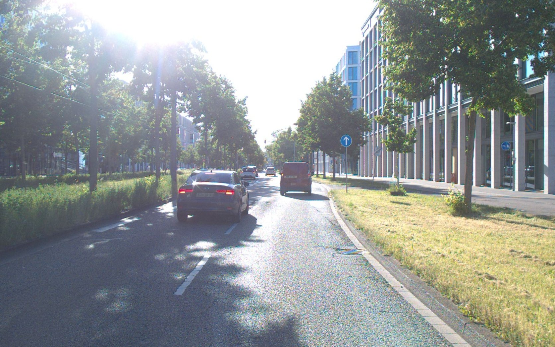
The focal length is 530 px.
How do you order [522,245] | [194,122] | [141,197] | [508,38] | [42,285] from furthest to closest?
1. [194,122]
2. [141,197]
3. [508,38]
4. [522,245]
5. [42,285]

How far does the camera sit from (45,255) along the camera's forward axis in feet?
29.2

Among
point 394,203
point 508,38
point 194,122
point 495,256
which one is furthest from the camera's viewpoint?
point 194,122

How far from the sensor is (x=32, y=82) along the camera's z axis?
34419mm

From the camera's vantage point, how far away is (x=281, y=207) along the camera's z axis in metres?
19.8

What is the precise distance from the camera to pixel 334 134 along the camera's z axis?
56.5 meters

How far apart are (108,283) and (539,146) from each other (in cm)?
4164

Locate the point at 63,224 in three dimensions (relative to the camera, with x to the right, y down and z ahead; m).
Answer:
(-4.49, 1.02, 11.32)

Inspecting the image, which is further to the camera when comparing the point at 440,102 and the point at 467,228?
the point at 440,102

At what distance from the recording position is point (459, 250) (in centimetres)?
876

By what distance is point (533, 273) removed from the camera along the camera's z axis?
6.62 metres

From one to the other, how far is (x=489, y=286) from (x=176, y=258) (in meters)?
4.99

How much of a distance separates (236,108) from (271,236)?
44775mm

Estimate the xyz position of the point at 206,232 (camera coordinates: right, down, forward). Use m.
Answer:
(-1.65, 1.30, 12.51)

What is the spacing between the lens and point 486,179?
48053mm

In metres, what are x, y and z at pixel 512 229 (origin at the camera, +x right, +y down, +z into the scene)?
(5.50, 1.25, 12.45)

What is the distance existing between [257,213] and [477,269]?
1100cm

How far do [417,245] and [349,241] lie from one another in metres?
2.39

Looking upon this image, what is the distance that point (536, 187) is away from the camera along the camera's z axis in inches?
1542

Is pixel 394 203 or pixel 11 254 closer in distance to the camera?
pixel 11 254

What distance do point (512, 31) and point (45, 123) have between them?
31.5 meters

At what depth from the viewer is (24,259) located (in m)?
8.60

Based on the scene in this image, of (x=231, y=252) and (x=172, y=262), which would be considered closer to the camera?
(x=172, y=262)
